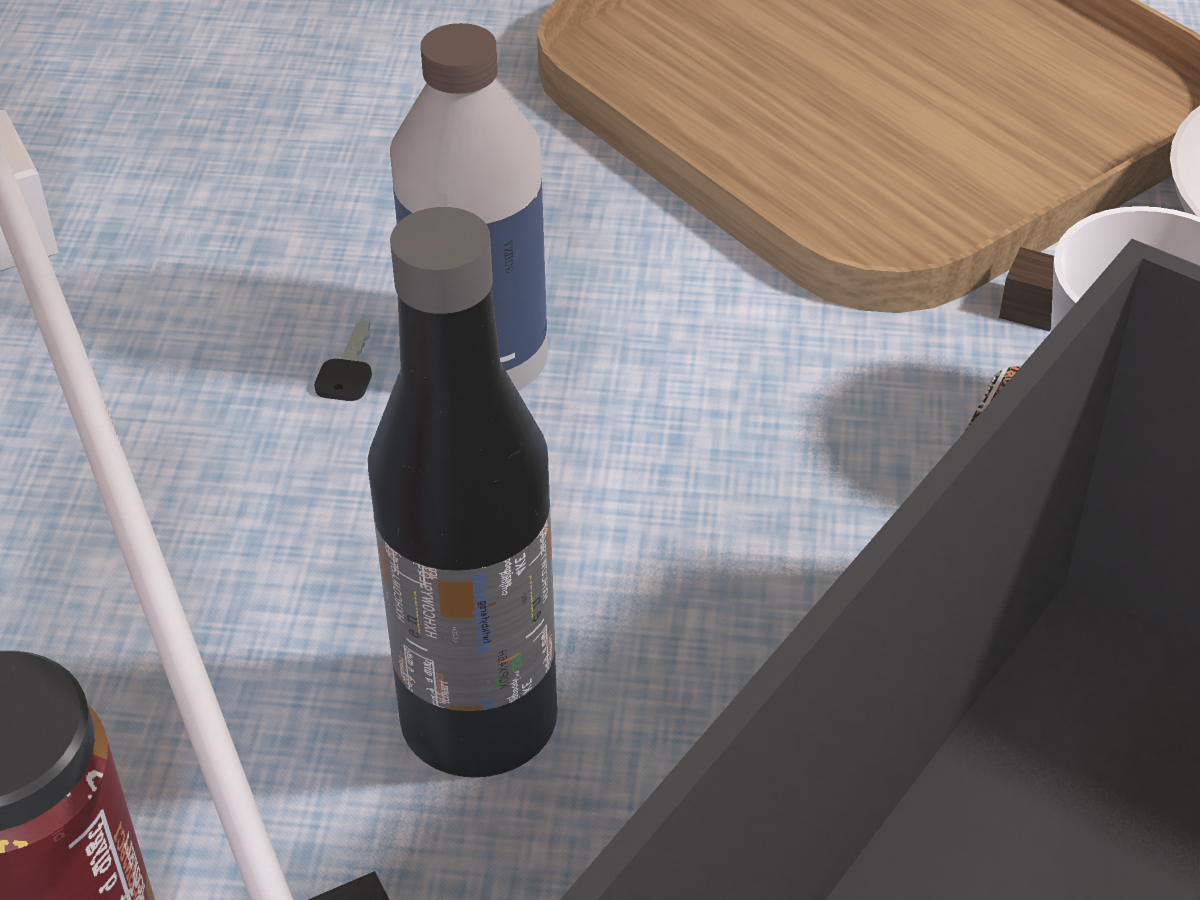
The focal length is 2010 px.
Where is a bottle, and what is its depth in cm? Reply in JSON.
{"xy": [462, 515], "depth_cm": 64.6}
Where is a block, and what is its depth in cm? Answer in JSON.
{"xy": [1029, 290], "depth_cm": 90.7}
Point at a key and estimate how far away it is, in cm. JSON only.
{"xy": [346, 370], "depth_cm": 89.8}
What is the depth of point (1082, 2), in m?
1.10
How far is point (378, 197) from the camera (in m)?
0.99
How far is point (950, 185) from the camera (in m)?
0.99
